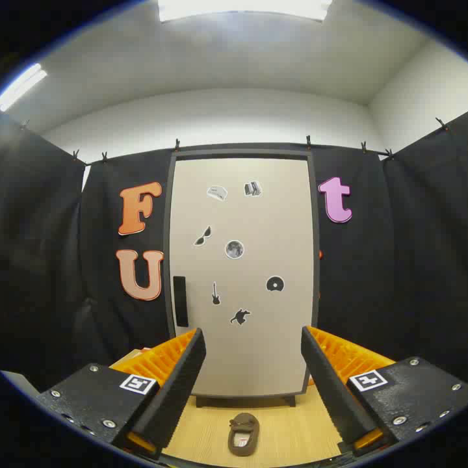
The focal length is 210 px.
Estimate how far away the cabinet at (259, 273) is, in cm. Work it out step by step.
Actual span ≈ 37.1 cm
Edge pixels: (165, 273), (317, 273)
Span in the image = 317 − 165 = 152 px
Distance from the camera = focal length × actual span / span in the image = 210 × 37.1 / 152 = 51.3 cm
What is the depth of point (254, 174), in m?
0.509
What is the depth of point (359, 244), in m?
1.013
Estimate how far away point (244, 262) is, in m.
0.493
